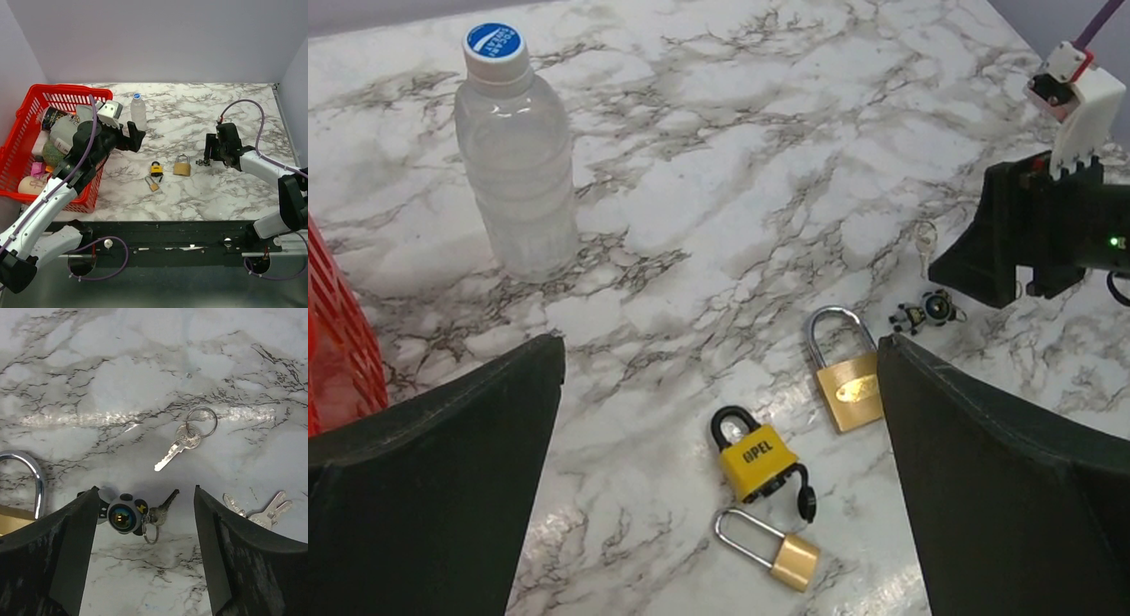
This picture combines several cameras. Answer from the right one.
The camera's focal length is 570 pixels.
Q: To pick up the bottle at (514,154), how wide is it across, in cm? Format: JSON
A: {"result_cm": 6.2}
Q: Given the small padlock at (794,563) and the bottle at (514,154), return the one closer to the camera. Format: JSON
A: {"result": "bottle"}
